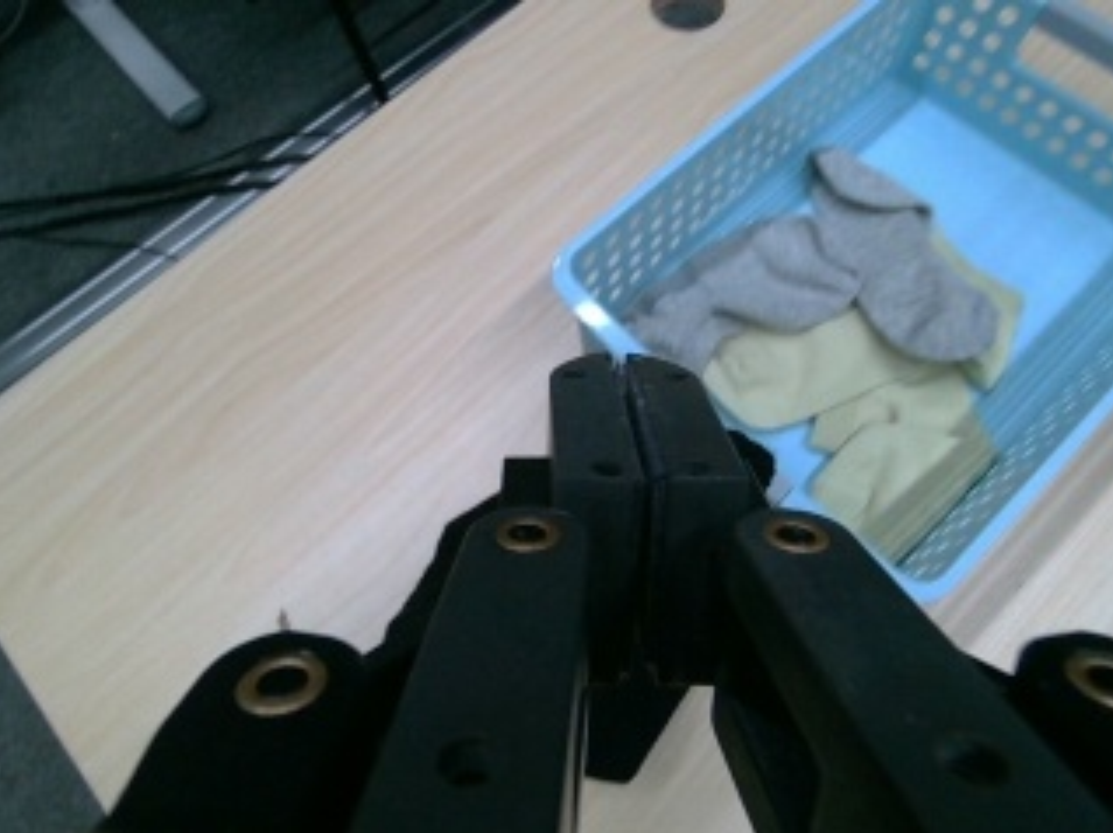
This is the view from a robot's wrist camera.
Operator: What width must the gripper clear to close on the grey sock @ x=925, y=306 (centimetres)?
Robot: roughly 4.7 cm
